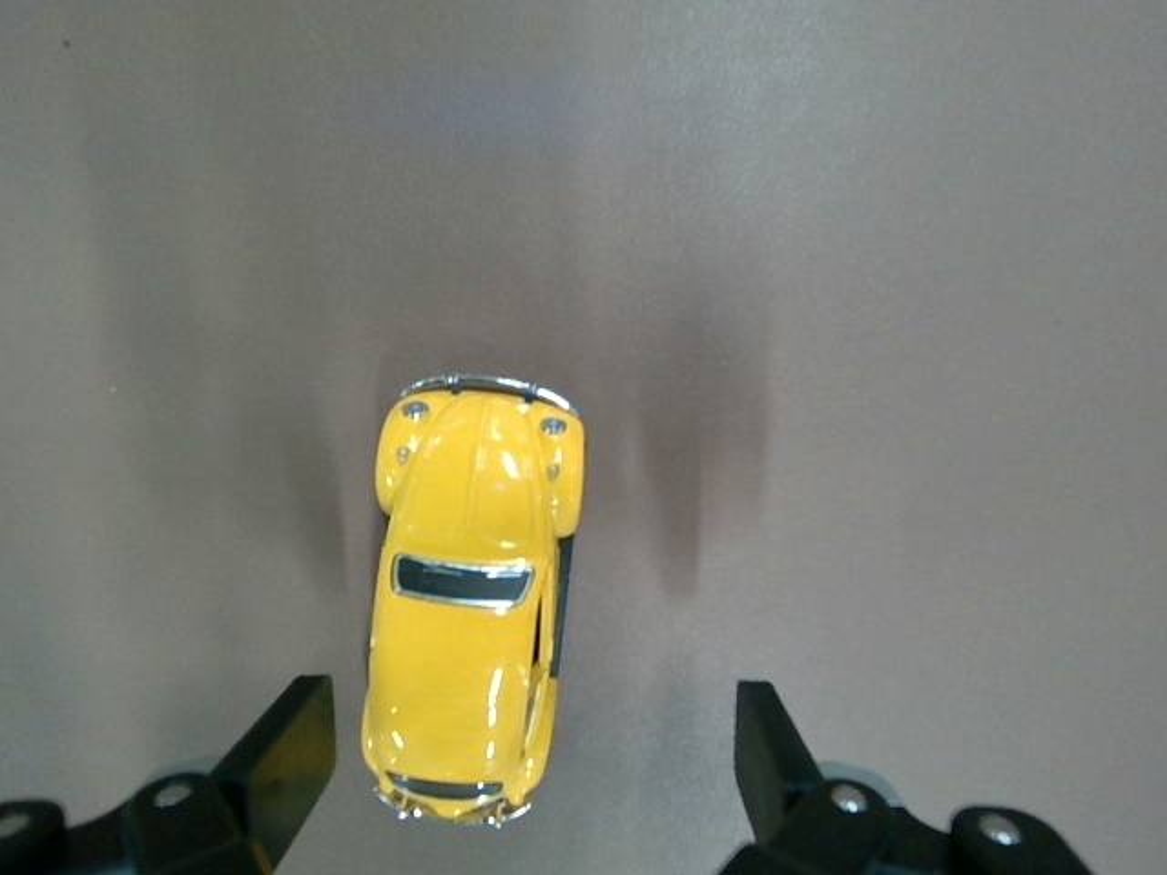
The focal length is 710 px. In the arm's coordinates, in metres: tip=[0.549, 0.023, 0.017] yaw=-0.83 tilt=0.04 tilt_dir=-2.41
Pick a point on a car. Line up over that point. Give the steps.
Car: pixel (471, 618)
Where the gripper would land: (541, 697)
Gap right in the picture: about -0.013 m
Gap up in the picture: about 0.026 m
Picture right, in the arm's axes = (cos(yaw), sin(yaw)) = (cos(-0.83), sin(-0.83)) = (0.675, -0.738)
Picture up, in the arm's axes = (-sin(yaw), cos(yaw)) = (0.738, 0.675)
Move = gap right * picture right + gap up * picture up = -0.013 * (0.675, -0.738) + 0.026 * (0.738, 0.675) = (0.010, 0.027) m
Goal = tip + move = (0.549, 0.023) + (0.010, 0.027) = (0.559, 0.050) m
Length of the move = sqrt(0.010^2 + 0.027^2) = 0.029 m
Lined up to begin with (within 0.02 m)? 0.029 >= 0.02, so no
